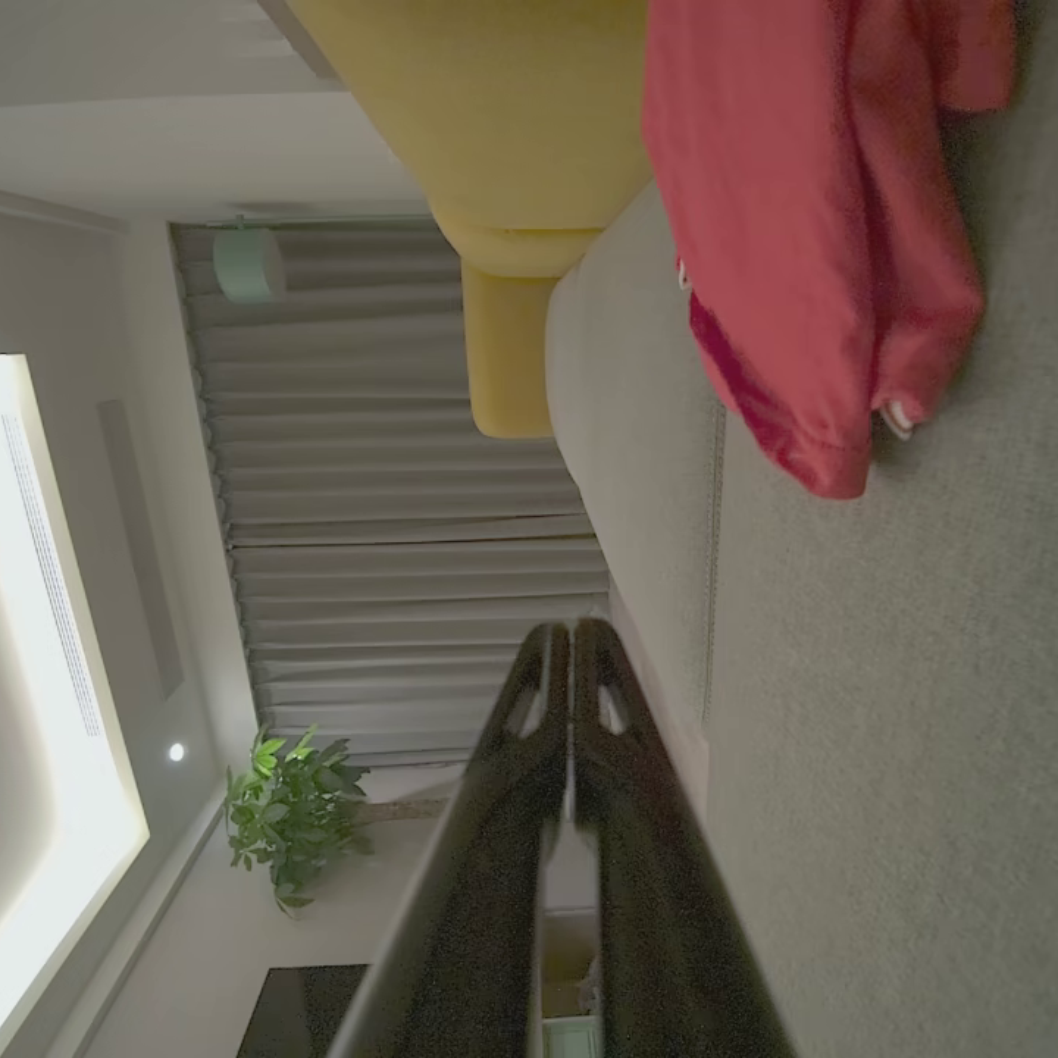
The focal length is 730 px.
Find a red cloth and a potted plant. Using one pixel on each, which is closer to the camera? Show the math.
Red cloth: at (801, 93), depth ~ 16.4 cm
Potted plant: at (291, 798), depth ~ 337.7 cm
Depths: 16.4 < 337.7
Answer: red cloth
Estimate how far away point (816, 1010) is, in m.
0.27
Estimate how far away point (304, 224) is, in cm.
335.4
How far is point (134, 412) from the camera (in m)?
3.45
